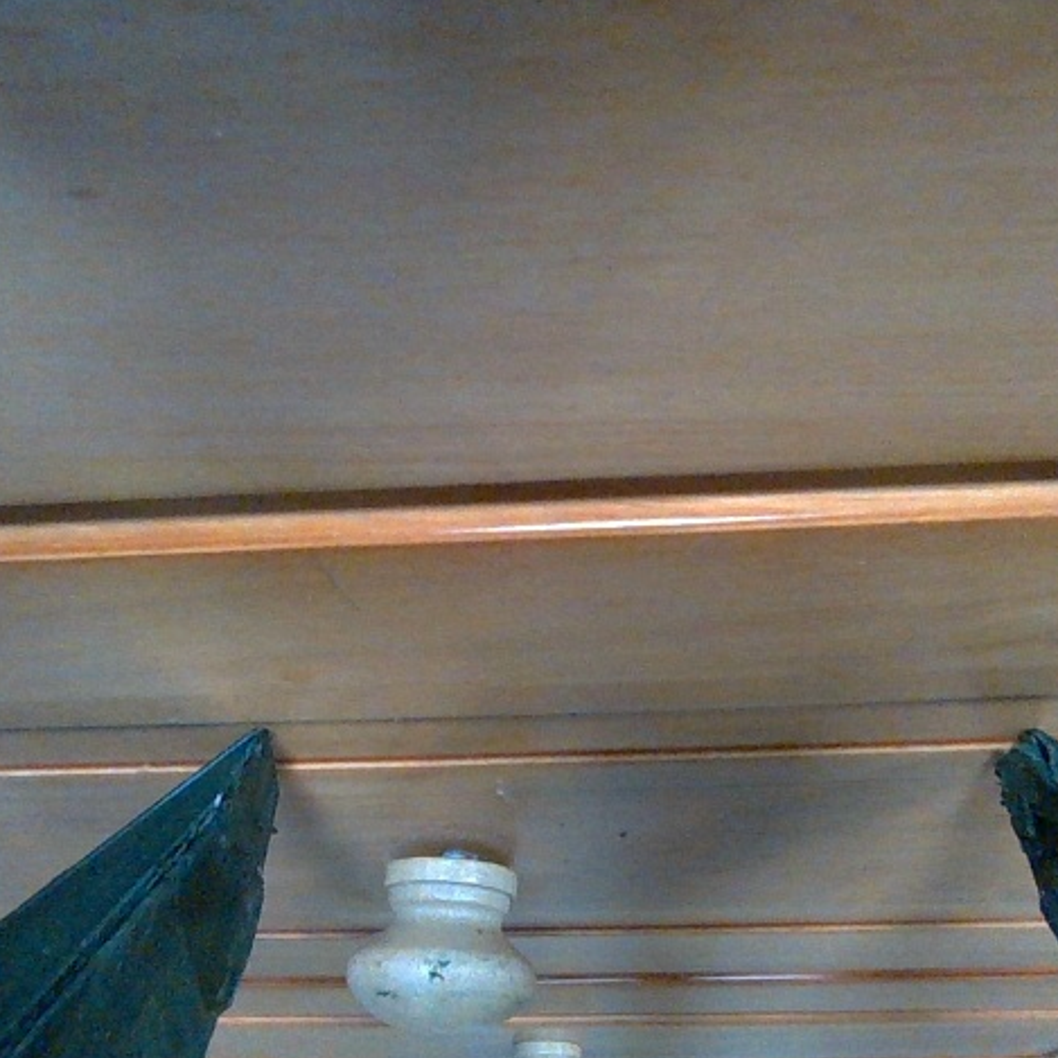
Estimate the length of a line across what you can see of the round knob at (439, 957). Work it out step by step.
Physical size ≈ 2.3 cm
Endpoints: (439, 851), (439, 1032)
Size in the image = 1032 - 851 = 181 px
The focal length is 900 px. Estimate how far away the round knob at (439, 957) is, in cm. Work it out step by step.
Distance from the camera = focal length × physical size / size in the image = 900 × 2.3 / 181 = 11.4 cm
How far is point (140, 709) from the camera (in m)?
0.094
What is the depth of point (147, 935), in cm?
7.4
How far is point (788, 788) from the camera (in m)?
0.106
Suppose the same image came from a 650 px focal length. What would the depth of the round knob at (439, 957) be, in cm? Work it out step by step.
Distance from the camera = focal length × physical size / size in the image = 650 × 2.3 / 181 = 8.3 cm
